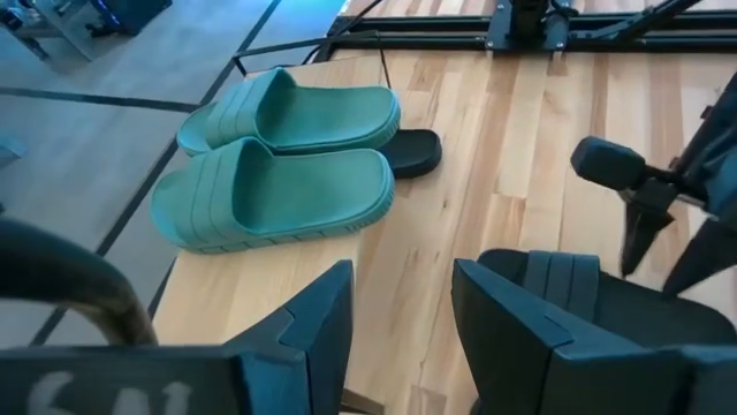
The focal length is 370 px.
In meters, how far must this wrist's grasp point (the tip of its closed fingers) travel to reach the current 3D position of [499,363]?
0.04

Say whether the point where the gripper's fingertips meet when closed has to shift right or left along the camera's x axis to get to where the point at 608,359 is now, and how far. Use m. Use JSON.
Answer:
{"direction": "right", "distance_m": 0.020}

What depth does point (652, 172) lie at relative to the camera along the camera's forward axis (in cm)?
28.0

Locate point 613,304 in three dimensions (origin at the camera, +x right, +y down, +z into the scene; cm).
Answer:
(25.1, 9.7, 38.2)

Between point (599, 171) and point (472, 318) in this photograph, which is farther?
point (599, 171)

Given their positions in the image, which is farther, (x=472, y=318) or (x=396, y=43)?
(x=396, y=43)

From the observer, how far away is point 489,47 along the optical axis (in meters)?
0.65

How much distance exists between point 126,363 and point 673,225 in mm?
562

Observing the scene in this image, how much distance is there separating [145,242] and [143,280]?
8.27 inches

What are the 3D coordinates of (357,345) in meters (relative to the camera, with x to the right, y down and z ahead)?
(-0.016, 0.163, 0.452)

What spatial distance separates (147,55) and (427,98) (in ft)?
9.64

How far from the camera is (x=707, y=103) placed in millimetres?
521

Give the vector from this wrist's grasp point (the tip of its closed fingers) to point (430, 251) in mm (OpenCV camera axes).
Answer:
(68, 35, 382)

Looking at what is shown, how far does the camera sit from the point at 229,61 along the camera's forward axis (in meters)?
2.48

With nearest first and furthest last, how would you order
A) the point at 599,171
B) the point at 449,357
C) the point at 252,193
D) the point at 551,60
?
the point at 599,171, the point at 252,193, the point at 449,357, the point at 551,60

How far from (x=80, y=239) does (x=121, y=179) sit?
0.39m

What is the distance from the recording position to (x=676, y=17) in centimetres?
58.6

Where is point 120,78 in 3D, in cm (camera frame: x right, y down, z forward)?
(-182.3, -96.0, 268.3)

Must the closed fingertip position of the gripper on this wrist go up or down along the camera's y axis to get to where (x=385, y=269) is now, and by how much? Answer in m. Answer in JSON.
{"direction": "down", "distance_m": 0.058}

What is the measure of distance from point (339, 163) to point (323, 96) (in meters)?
0.11

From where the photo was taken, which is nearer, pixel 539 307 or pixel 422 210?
pixel 539 307

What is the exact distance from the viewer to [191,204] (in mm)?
354

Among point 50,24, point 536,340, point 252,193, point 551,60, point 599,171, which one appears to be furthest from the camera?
point 50,24

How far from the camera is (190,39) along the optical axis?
276.0cm

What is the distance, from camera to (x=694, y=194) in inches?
10.75

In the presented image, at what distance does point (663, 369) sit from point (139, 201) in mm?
2300

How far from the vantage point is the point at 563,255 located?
0.40 m
